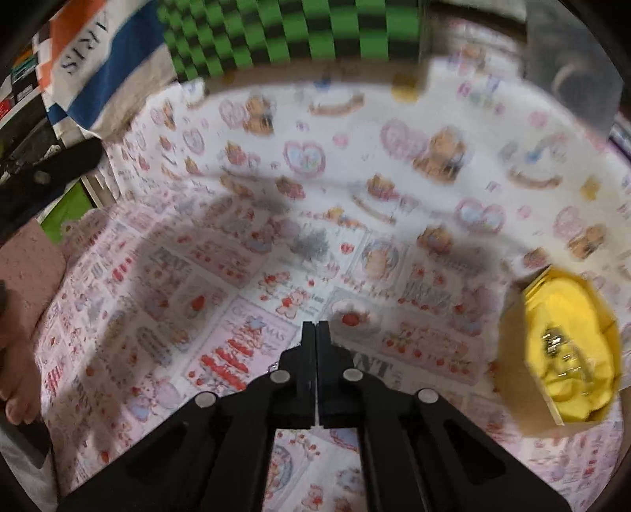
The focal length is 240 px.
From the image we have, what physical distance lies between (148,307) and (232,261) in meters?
0.09

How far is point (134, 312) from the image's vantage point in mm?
163

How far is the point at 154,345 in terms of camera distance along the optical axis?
146 mm

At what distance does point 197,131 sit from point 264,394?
0.23 metres

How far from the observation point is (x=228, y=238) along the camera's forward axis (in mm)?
207

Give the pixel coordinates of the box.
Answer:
[560, 347]

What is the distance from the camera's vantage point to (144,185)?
32.8 cm

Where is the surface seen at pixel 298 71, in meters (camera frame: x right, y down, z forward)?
(-0.009, -0.121, 0.114)

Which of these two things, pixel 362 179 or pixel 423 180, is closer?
pixel 423 180

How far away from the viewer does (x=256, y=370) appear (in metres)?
0.14

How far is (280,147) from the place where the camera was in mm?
169

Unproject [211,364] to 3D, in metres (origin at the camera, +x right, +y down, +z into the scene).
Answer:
(-0.067, 0.065, 0.139)

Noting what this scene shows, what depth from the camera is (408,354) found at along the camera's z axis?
13.3 cm

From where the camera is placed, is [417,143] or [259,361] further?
[259,361]

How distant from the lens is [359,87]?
108 millimetres

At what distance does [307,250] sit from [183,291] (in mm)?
106

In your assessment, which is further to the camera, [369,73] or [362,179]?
[362,179]

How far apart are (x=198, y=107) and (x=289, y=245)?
0.16 m
